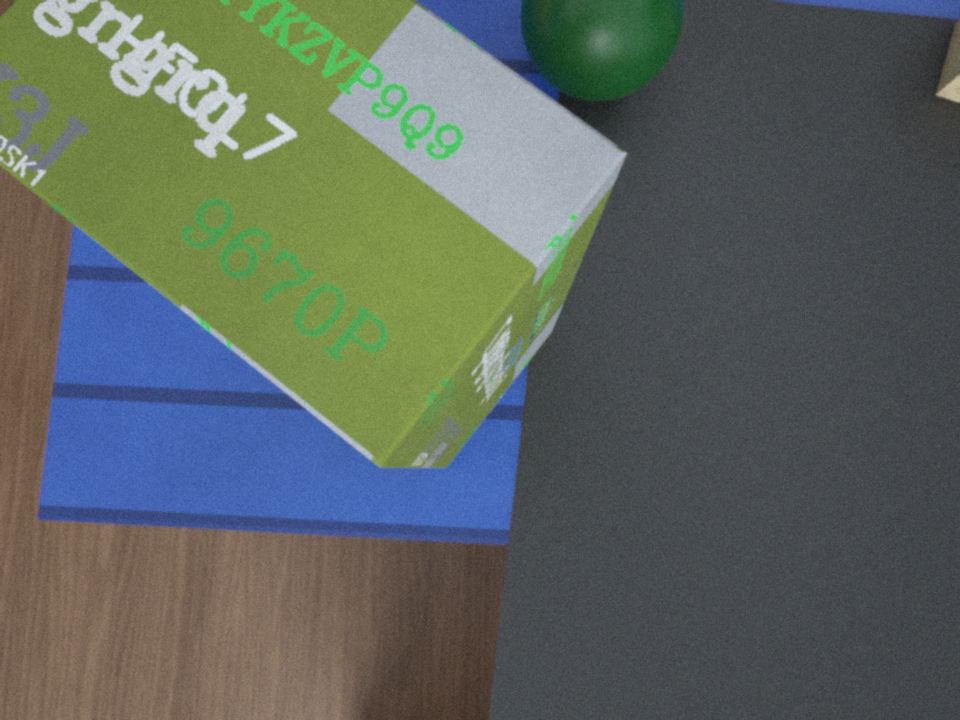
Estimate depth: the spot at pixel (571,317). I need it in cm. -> Approximately 29.5 centimeters.
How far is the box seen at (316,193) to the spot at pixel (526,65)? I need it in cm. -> Approximately 20.9 centimeters.
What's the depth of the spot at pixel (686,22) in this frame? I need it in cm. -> Approximately 31.0 centimeters.
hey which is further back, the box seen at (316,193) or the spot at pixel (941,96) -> The spot at pixel (941,96).
